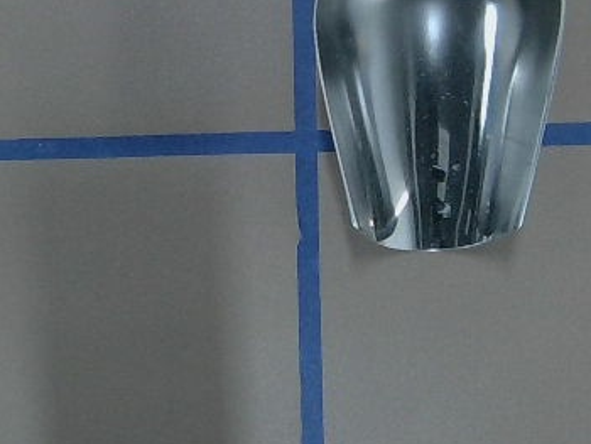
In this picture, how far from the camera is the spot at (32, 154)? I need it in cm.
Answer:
35.4cm
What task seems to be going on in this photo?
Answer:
A shiny metal scoop seems to be positioned over a taped grey surface, perhaps for scooping, but nothing to scoop is in view.
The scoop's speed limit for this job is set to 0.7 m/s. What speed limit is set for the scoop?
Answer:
0.7 m/s
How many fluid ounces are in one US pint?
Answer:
16 fluid ounces
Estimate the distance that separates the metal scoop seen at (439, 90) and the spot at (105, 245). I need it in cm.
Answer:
16.3cm
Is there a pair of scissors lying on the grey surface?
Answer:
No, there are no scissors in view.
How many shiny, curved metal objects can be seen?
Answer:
Just one
